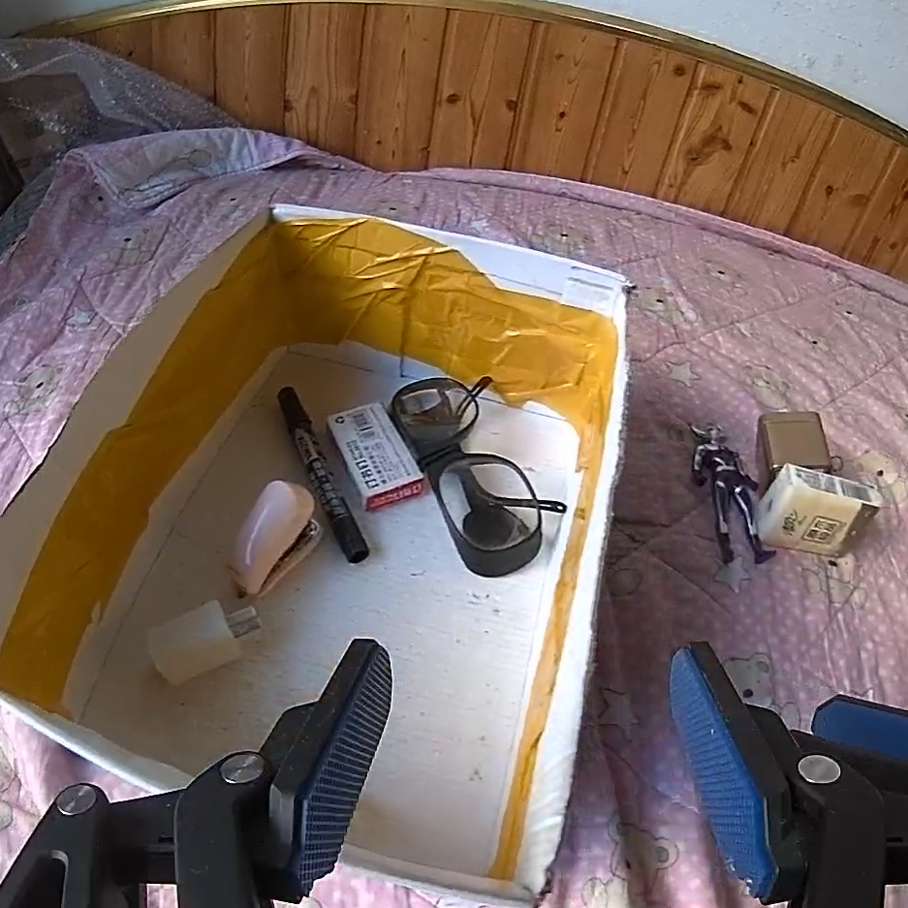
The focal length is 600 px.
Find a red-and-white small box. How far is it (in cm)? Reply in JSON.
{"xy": [376, 461], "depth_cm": 33.8}
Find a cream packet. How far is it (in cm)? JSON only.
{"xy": [817, 519], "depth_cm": 35.5}
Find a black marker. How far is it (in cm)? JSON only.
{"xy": [323, 476], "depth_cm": 32.6}
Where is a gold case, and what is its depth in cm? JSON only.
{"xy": [793, 442], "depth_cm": 37.7}
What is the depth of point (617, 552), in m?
0.352
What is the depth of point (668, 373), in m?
0.470
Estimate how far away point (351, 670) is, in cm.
10.5
